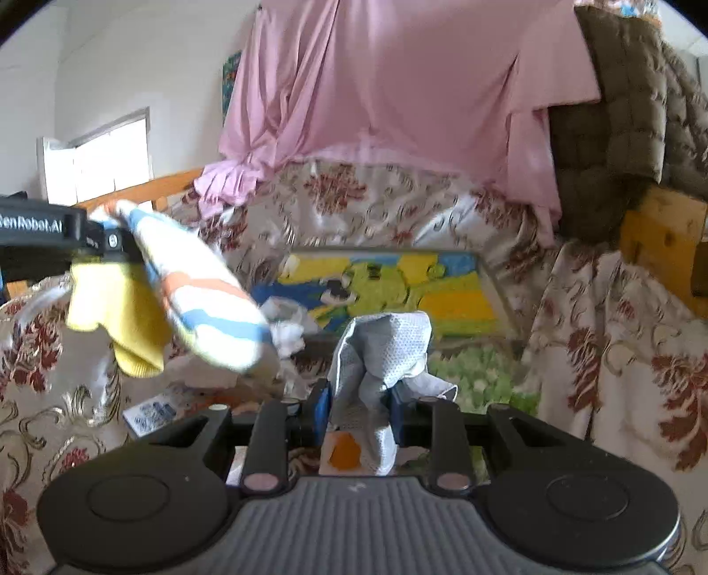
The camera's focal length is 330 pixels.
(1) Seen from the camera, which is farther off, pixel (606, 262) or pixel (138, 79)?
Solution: pixel (138, 79)
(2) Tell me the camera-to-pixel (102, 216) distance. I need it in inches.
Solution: 5.2
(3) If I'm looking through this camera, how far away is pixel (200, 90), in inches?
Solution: 42.5
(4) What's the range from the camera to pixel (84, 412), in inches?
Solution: 9.8
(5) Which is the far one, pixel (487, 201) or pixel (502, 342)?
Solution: pixel (487, 201)
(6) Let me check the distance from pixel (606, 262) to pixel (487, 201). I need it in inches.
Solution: 11.4
